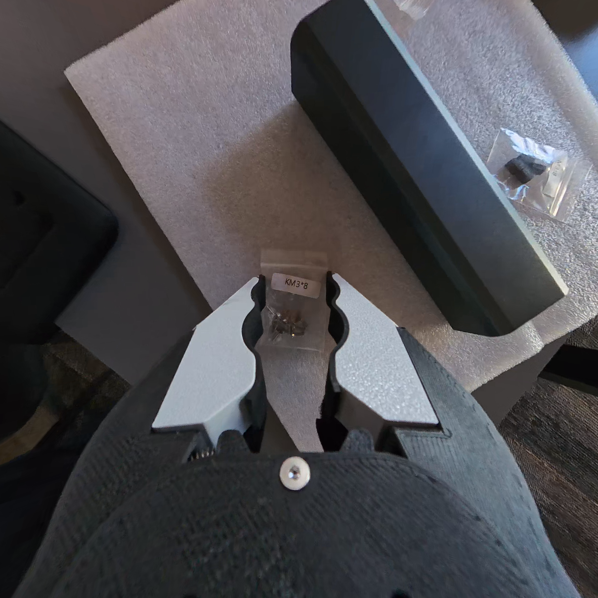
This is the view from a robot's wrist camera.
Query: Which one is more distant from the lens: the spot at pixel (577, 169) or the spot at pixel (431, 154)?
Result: The spot at pixel (577, 169)
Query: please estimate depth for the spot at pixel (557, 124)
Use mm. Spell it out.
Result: One hundred sixty-two millimetres
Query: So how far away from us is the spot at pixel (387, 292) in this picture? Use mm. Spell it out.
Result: One hundred sixty-two millimetres
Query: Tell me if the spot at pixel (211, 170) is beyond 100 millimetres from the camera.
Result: Yes
